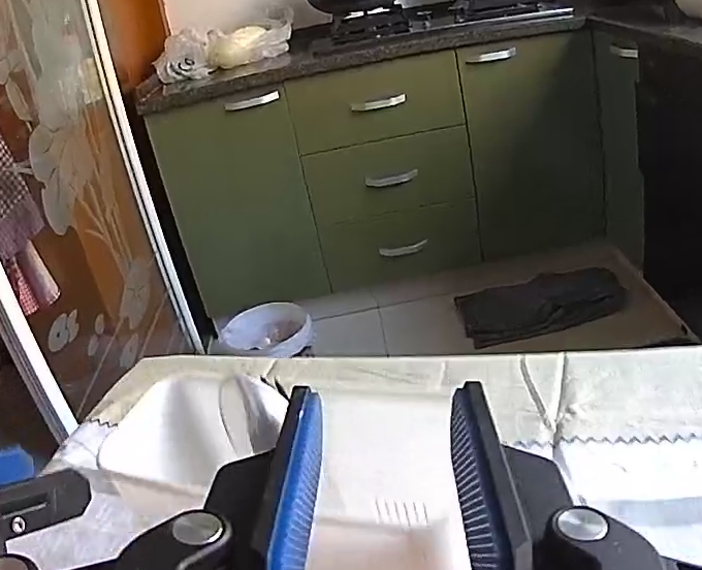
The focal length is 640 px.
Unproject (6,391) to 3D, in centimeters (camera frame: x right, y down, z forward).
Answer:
(-118.8, 37.8, 194.9)

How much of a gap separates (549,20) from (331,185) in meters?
0.757

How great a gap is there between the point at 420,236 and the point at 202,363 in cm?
134.7

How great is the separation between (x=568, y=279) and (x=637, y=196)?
0.347m

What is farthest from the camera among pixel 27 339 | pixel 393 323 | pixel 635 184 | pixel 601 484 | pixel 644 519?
pixel 393 323

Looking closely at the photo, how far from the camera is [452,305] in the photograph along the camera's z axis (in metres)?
1.899

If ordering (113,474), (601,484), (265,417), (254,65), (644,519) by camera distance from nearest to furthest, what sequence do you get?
(113,474) < (265,417) < (644,519) < (601,484) < (254,65)

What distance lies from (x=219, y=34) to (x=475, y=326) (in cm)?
110.8

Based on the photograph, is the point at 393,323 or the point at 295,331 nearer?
the point at 295,331

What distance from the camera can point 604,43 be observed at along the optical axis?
1.497 metres

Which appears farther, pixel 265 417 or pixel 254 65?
pixel 254 65

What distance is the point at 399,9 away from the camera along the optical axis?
5.815 feet

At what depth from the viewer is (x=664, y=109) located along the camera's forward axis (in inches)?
49.87

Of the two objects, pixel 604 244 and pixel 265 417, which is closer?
pixel 265 417

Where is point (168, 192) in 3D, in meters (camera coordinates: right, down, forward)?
(-0.516, -0.257, 1.737)

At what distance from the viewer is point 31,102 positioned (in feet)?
3.563

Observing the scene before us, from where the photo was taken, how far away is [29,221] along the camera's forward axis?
1.032m

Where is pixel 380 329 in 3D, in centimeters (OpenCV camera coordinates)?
(8.6, 13.2, 186.5)

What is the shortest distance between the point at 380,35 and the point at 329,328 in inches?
34.19

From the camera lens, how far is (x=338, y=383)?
501mm

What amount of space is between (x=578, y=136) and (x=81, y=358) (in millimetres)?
1420

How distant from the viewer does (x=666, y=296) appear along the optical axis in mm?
1518

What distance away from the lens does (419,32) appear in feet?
5.307
